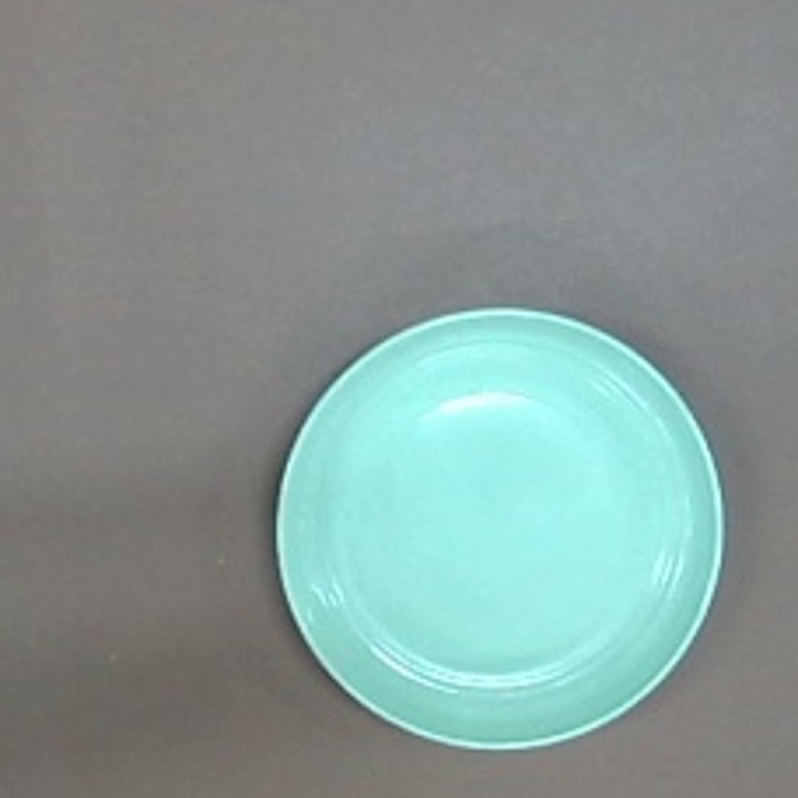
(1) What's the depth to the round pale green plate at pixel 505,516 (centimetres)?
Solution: 62.4 cm
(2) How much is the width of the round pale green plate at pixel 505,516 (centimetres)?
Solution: 19.8 cm
